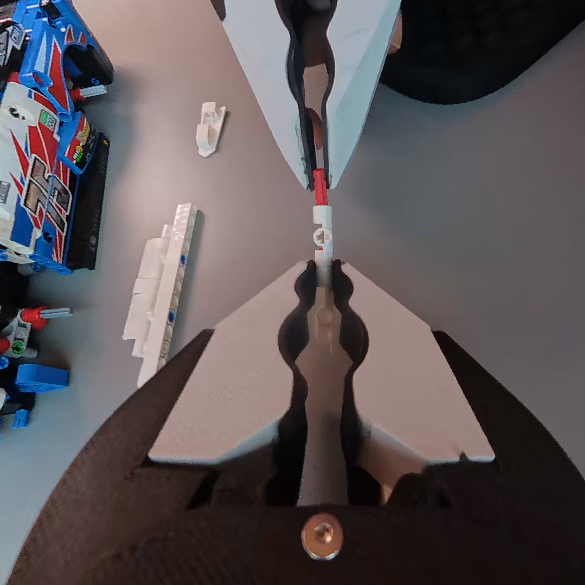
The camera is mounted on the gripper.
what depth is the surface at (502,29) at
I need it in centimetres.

18.7 cm

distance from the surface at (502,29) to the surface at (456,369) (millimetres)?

212 mm

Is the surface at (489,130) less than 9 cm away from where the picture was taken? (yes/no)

No

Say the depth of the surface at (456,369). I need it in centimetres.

8.0 cm

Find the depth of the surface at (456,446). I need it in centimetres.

6.3 cm

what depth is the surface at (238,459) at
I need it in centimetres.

6.5 cm

